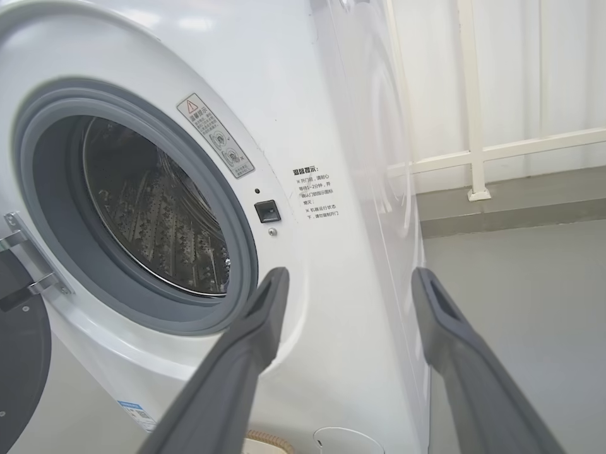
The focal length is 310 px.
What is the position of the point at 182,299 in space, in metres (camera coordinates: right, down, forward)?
(-0.187, 0.114, 0.503)

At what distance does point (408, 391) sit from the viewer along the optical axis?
1.096 ft

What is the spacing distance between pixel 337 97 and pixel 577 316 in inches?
25.90

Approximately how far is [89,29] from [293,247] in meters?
0.252

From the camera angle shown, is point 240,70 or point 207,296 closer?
point 240,70

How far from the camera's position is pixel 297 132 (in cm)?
23.1

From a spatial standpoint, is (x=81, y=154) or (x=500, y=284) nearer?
(x=81, y=154)

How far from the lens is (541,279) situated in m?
0.640

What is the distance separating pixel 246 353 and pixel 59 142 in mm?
447

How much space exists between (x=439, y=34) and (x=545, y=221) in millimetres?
593

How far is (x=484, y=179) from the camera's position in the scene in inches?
34.66

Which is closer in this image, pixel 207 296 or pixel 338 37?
pixel 338 37

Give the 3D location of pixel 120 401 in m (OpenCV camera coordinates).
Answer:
(-0.337, 0.325, 0.598)

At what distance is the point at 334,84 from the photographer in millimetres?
218

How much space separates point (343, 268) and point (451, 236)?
0.768 metres

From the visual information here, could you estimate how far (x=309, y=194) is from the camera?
0.251 m

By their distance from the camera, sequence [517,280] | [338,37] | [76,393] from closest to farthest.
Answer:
[338,37] → [517,280] → [76,393]

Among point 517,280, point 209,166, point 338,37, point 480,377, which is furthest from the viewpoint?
point 517,280

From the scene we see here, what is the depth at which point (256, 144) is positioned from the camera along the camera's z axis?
9.76 inches

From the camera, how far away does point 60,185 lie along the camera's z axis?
43.5 cm

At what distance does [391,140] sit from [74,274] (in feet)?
1.560

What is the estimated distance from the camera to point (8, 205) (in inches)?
17.16

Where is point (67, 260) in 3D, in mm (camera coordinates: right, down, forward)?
(-322, 46, 451)
